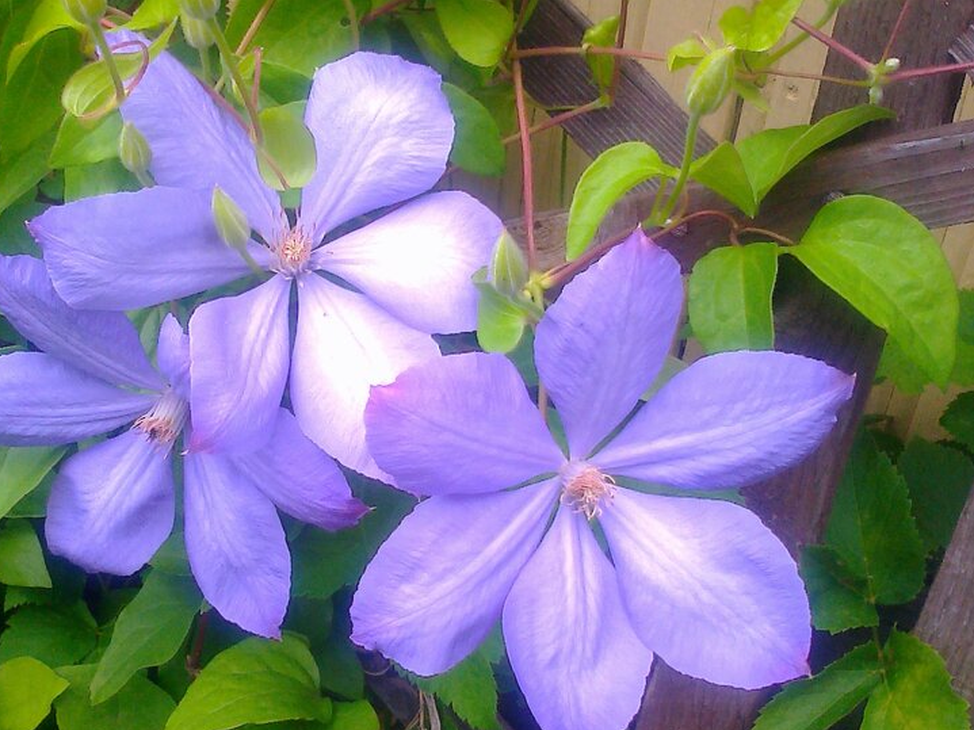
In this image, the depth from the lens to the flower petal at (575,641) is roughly 0.392 m.
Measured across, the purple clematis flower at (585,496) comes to 0.140 m.
